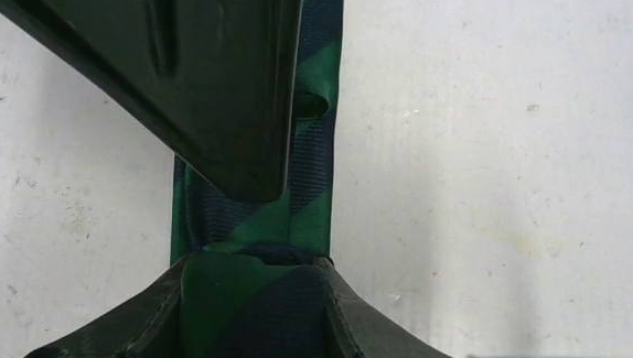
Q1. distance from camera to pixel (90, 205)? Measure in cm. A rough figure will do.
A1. 16 centimeters

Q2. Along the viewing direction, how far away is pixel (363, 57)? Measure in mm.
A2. 187 millimeters

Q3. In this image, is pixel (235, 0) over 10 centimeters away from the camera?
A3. No

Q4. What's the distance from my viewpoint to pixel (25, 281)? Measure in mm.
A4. 145 millimeters

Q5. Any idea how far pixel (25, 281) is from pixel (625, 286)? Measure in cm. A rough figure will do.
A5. 20 centimeters

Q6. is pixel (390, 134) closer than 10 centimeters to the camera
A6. No

